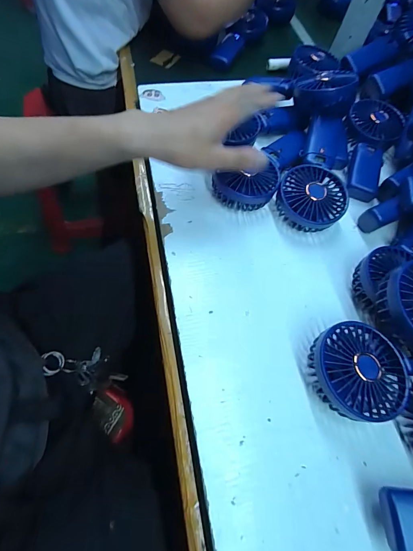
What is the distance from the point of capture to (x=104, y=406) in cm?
55.6

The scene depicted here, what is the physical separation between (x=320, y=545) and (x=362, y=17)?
71.9 cm

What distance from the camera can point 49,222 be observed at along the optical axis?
4.112ft

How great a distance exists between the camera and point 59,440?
0.40 metres

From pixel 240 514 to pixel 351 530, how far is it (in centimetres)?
9.7

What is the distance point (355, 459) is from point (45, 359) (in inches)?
14.58

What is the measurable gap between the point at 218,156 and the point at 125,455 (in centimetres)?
41.6

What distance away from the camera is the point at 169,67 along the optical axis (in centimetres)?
57.2

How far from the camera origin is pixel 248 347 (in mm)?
353

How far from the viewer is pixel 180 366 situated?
1.107 feet

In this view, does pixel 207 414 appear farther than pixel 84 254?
No

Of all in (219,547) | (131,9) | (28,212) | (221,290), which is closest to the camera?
(219,547)

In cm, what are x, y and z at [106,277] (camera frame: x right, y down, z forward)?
(-18.9, -0.4, 59.3)

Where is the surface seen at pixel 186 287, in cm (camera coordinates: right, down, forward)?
(-2.3, 0.9, 36.7)

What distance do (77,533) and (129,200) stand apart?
1124 mm

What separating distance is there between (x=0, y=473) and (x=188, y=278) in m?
0.27

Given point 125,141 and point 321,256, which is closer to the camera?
point 125,141

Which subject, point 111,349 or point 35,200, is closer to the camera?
point 111,349

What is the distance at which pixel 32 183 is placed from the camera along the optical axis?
346 mm

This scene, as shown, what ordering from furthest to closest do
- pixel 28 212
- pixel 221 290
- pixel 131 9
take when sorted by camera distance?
pixel 28 212
pixel 131 9
pixel 221 290

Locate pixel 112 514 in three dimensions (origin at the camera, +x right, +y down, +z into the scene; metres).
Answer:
(-0.111, 0.272, 0.409)

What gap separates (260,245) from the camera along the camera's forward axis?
1.317 ft

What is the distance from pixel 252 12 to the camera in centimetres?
58.9
